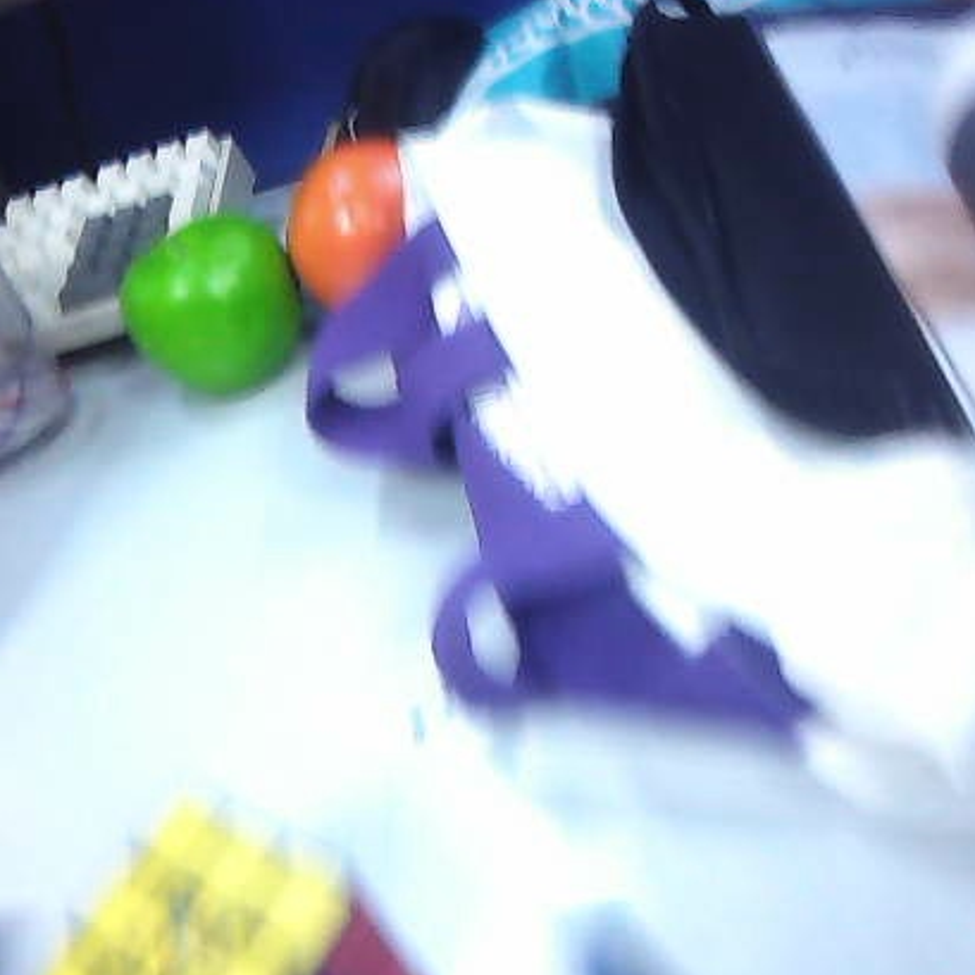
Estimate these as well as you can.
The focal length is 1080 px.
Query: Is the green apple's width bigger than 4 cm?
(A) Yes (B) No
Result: (A) Yes
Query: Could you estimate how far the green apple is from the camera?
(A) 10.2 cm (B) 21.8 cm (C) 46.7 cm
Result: (C) 46.7 cm
